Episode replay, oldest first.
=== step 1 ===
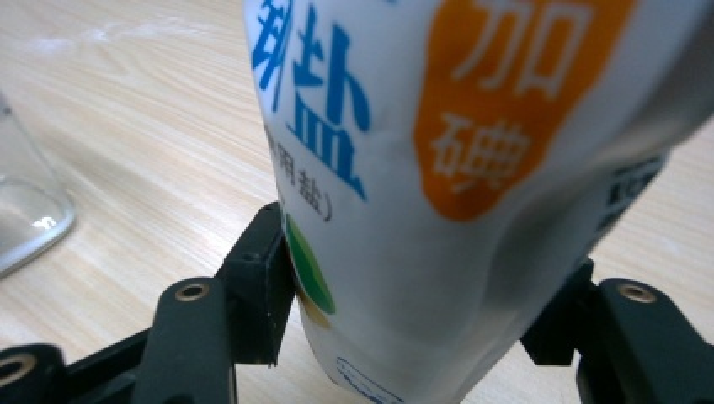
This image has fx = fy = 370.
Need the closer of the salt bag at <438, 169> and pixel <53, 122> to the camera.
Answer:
the salt bag at <438, 169>
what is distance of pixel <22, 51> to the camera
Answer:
31.8 centimeters
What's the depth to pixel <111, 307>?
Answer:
16.4 centimeters
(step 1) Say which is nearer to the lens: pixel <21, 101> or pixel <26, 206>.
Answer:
pixel <26, 206>
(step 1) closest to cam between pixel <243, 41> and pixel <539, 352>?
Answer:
pixel <539, 352>
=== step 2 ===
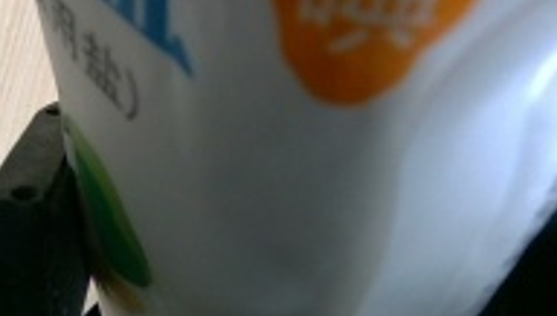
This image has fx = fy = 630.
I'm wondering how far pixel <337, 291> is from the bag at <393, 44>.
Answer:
2.9 centimeters
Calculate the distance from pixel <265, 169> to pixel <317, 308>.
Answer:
1.9 centimeters
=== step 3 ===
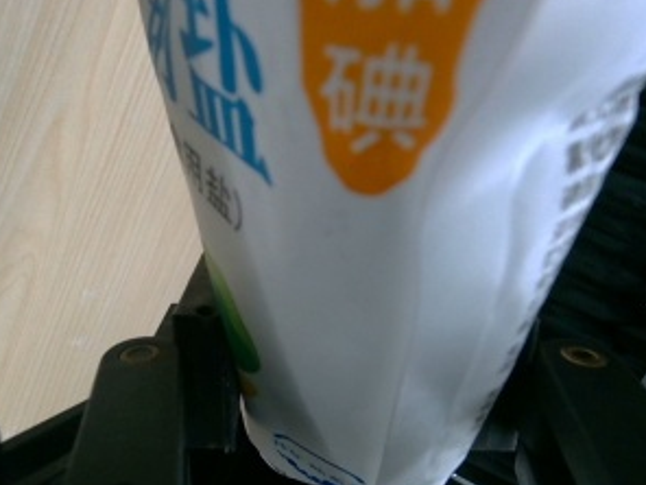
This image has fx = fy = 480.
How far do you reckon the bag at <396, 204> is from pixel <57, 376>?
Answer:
35.2 centimeters
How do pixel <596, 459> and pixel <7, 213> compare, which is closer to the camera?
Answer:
pixel <596, 459>
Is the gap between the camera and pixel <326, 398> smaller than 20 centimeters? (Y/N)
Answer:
Y
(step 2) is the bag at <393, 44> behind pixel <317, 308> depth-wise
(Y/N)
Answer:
N
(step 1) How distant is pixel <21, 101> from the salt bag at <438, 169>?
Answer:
34.6 centimeters
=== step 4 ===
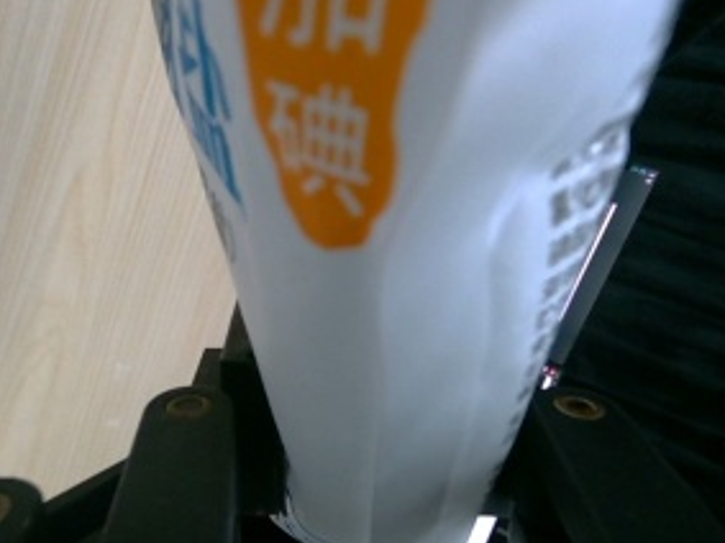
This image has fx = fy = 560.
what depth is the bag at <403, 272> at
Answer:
5.1 centimeters
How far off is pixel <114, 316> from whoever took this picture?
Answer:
29.1 centimeters
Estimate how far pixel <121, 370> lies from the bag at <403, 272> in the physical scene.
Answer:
31.6 centimeters
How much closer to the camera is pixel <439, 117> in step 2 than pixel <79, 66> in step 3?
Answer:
16.0 centimeters
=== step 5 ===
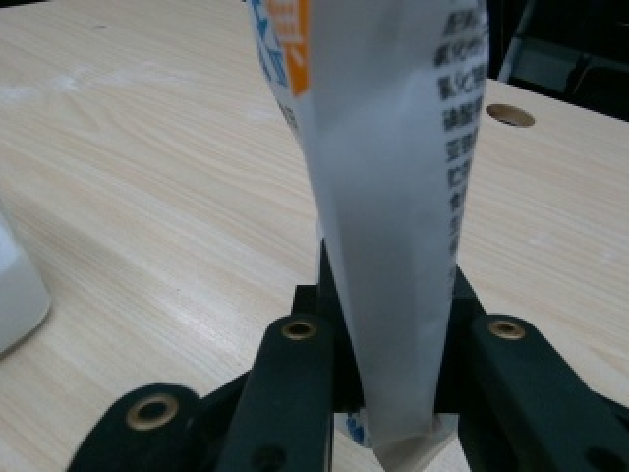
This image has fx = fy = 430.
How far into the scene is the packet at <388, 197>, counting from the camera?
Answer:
5.0 centimeters
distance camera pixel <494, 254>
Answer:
26.0 centimeters
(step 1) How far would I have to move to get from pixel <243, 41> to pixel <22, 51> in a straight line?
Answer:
18.7 centimeters
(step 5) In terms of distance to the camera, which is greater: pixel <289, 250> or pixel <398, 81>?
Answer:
pixel <289, 250>
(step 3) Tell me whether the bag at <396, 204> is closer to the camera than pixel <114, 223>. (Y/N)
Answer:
Y
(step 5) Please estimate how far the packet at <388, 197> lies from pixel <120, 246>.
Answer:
22.6 centimeters
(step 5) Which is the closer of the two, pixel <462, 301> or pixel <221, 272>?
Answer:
pixel <462, 301>
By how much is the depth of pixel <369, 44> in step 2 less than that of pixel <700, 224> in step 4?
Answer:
224.9 centimeters
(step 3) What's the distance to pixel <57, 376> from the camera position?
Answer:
32.4 centimeters
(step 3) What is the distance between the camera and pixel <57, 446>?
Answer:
6.6 centimeters
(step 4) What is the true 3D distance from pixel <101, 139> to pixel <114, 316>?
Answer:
10.5 centimeters
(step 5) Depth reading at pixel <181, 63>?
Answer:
43.5 centimeters
